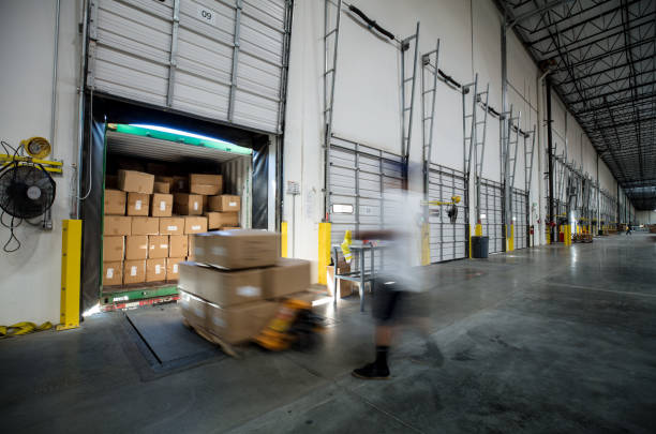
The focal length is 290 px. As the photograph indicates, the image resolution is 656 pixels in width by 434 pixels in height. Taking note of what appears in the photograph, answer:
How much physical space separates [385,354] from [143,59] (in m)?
4.53

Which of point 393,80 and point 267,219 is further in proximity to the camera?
point 393,80

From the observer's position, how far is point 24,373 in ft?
7.50

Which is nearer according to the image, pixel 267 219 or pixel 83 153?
pixel 83 153

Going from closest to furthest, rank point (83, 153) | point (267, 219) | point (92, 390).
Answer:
1. point (92, 390)
2. point (83, 153)
3. point (267, 219)

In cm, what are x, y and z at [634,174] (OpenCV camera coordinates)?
(4540, -636, 4331)

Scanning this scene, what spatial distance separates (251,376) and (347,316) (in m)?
1.80

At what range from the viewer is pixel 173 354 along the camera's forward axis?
2686mm

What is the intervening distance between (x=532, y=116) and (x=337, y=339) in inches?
757

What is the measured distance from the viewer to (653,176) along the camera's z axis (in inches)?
1767

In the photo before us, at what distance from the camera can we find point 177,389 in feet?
6.82

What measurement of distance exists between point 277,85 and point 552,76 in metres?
21.7

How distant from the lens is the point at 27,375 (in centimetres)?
225

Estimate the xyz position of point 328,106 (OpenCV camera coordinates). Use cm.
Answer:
(1, -229, 606)

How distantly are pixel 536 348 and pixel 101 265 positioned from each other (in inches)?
199

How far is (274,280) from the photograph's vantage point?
2867 millimetres

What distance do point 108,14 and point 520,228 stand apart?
1751 centimetres

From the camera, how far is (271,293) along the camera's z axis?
2859 mm

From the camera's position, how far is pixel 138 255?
4.48m

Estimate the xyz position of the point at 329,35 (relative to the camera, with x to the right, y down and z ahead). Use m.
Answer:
(0.03, -3.83, 6.17)

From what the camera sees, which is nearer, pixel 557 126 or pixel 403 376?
pixel 403 376

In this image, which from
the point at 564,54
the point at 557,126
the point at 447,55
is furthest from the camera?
the point at 557,126

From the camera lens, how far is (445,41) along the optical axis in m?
9.71
